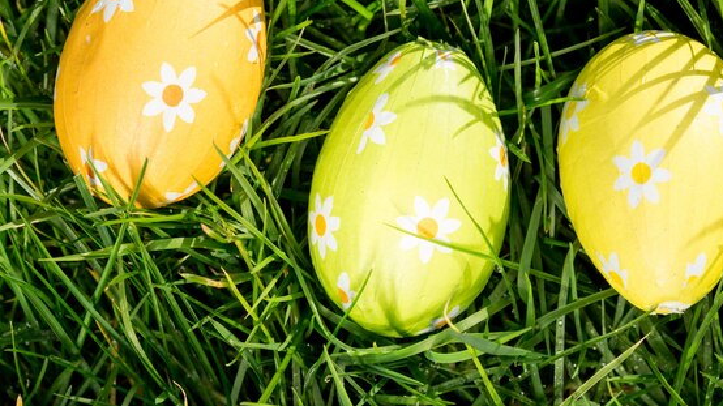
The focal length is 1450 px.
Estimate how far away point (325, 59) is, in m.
0.327
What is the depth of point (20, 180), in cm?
31.5
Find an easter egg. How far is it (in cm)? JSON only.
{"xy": [163, 63], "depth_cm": 28.9}
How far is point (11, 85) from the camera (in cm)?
32.0
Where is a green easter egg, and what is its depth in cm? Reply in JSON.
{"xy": [410, 193], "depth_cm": 28.5}
